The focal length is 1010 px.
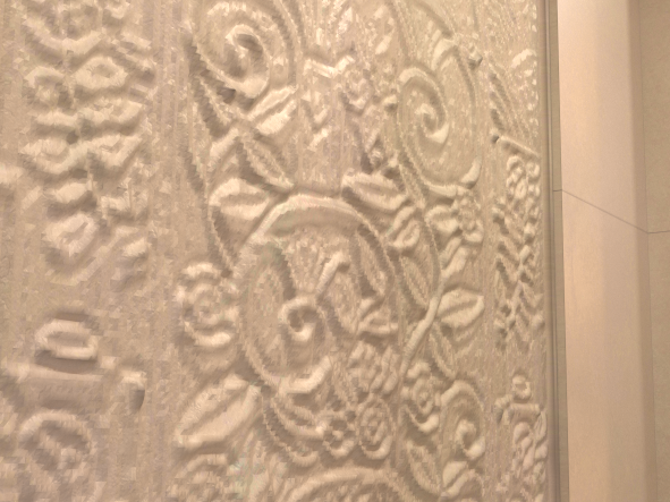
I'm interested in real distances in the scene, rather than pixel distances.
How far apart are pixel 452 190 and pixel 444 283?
133 mm

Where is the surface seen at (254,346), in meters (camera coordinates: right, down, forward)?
(-0.08, 0.10, 1.01)

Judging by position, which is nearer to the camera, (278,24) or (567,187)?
(278,24)

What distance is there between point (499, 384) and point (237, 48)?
0.66 metres

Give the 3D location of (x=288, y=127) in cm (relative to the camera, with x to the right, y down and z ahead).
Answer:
(-5, -13, 108)

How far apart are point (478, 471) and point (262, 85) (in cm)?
63

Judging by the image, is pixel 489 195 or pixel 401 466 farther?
pixel 489 195

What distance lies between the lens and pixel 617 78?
1894mm

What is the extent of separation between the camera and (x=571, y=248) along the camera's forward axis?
5.36 ft

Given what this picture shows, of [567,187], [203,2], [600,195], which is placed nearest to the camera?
[203,2]

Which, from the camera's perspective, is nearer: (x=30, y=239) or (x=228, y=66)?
(x=30, y=239)

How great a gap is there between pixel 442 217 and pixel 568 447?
1.51 ft

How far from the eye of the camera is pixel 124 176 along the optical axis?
0.88m

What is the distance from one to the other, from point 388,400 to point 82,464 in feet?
1.55

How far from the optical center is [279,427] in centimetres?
102

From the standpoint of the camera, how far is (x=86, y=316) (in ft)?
2.73

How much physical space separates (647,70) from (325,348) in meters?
1.20

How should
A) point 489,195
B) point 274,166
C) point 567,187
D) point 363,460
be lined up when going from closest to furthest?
point 274,166 < point 363,460 < point 489,195 < point 567,187

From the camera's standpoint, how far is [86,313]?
0.83 meters

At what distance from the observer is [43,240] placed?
802 mm

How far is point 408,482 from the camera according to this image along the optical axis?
1218mm

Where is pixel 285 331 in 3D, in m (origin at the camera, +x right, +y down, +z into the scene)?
(-0.05, 0.08, 1.04)

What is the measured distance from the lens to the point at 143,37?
3.01ft
